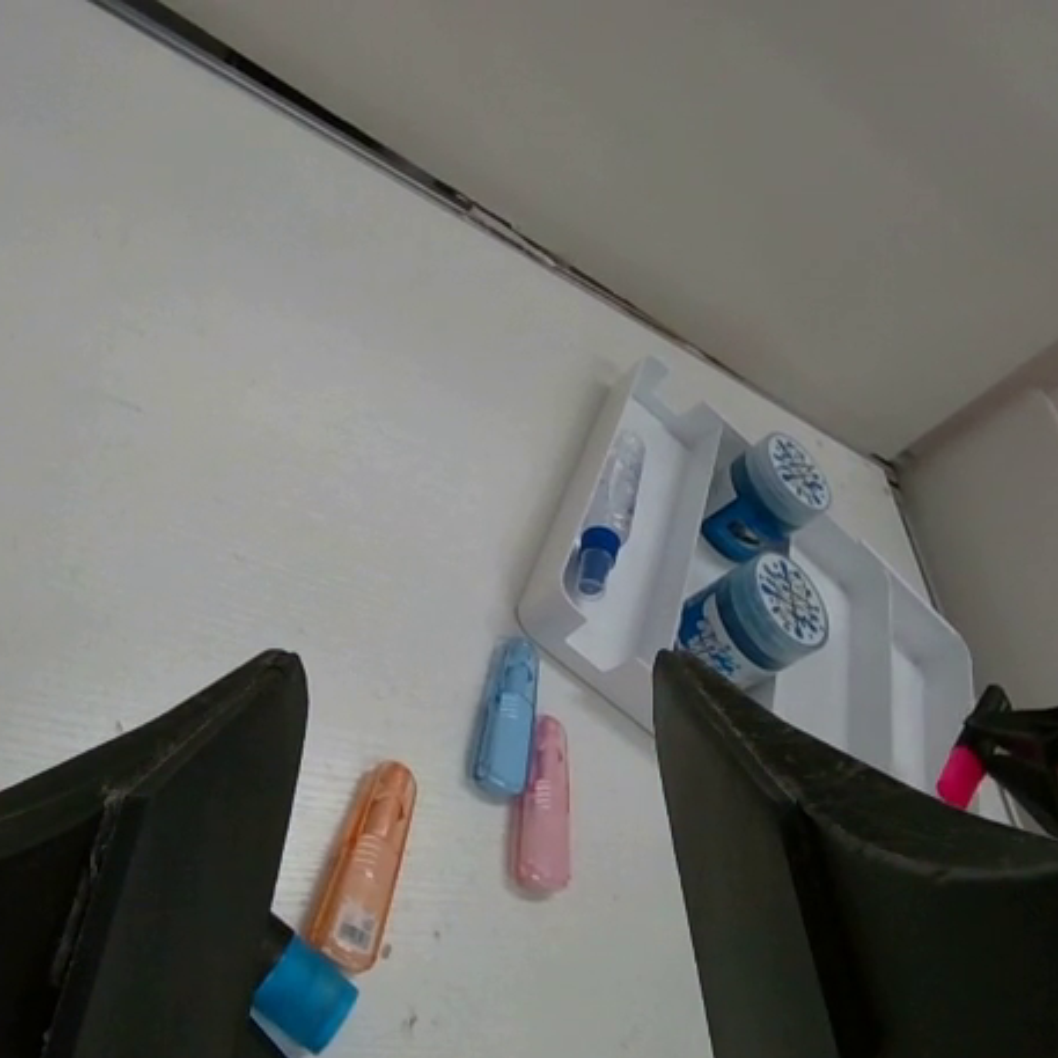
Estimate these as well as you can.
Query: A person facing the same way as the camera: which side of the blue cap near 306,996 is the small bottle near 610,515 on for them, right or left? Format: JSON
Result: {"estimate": "right"}
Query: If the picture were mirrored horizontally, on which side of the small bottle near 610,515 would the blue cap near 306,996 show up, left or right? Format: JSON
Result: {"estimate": "right"}
